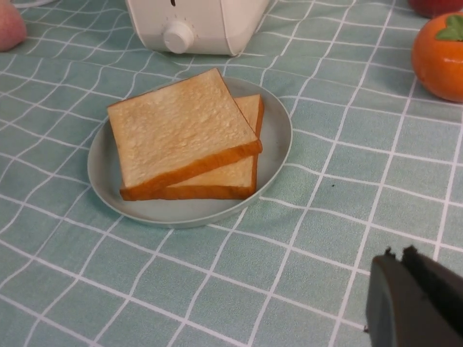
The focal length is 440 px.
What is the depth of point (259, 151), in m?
0.363
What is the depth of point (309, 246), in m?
0.323
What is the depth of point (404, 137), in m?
0.378
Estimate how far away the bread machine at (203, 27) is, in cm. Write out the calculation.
True size ≈ 13.6 cm
Endpoints: (133, 27), (255, 27)
Size in the image = 255 - 133 = 122 px
Depth = focal length × true size / size in the image = 440 × 13.6 / 122 = 49.0 cm
